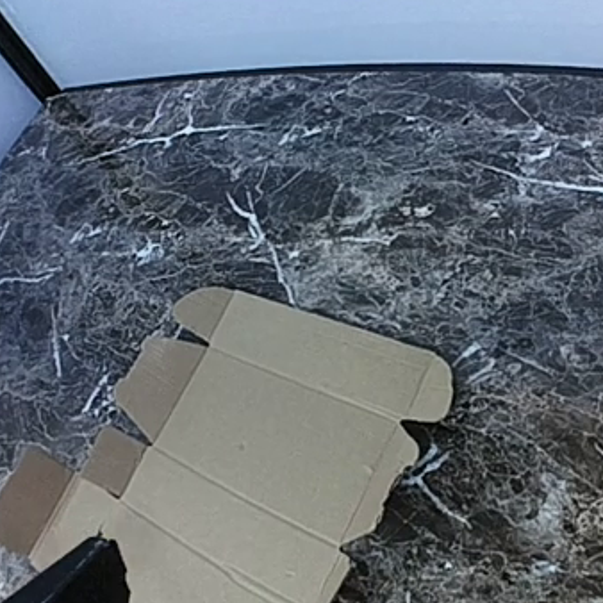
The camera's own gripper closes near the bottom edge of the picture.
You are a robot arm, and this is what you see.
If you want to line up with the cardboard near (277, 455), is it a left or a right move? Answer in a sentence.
I'm going with left.

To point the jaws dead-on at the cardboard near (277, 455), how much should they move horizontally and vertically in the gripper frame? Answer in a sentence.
Move the gripper 0.072 metres left and 0.194 metres down.

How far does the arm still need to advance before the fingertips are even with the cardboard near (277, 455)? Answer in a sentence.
That'd be 0.243 metres.

